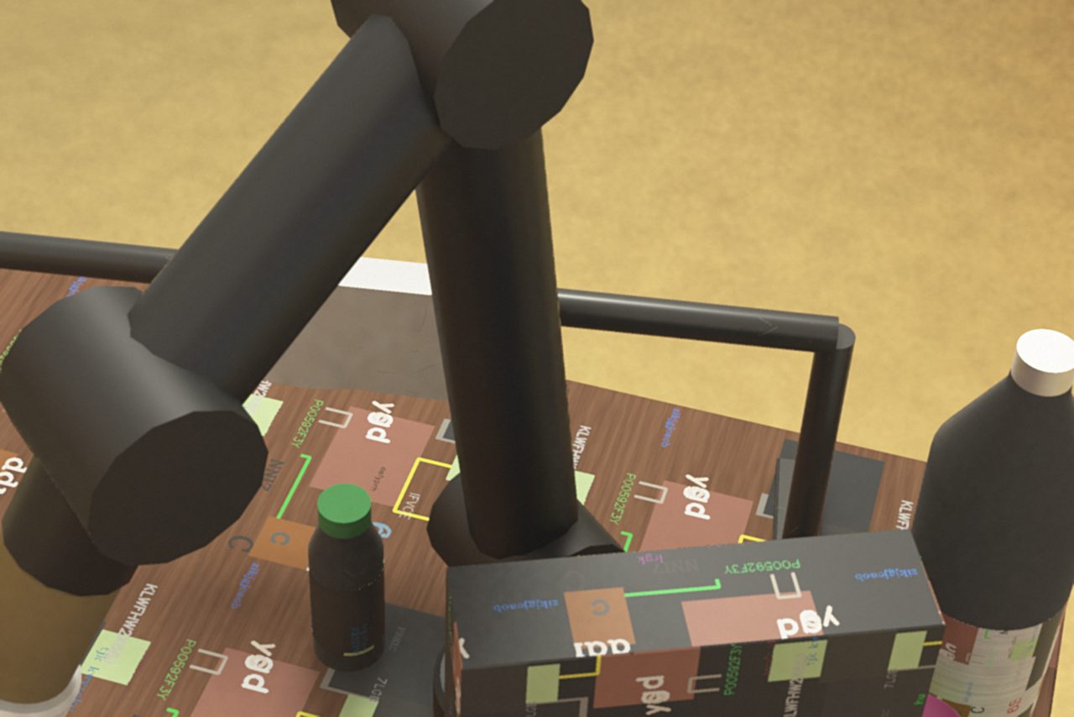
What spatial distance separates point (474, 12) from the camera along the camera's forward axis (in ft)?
2.698

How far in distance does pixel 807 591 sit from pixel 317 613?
399 mm

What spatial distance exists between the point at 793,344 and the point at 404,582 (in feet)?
0.955

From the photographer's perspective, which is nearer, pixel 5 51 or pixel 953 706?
pixel 953 706

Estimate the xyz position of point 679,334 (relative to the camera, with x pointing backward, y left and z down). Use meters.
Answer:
(-1.196, -0.080, -0.013)

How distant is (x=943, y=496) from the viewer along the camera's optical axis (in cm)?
106.1

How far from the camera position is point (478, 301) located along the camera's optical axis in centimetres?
95.9

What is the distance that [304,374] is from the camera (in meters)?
1.239

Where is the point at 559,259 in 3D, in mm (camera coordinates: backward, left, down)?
(-2691, -28, -126)

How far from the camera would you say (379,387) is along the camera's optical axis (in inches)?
48.91

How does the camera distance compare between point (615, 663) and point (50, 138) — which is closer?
point (615, 663)

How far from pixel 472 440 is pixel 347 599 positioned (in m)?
0.209

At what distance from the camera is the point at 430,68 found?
32.82 inches

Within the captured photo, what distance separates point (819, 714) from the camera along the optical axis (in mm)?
936

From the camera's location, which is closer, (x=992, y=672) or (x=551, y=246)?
(x=551, y=246)

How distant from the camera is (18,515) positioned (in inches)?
33.39

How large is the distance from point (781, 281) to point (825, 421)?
1458mm
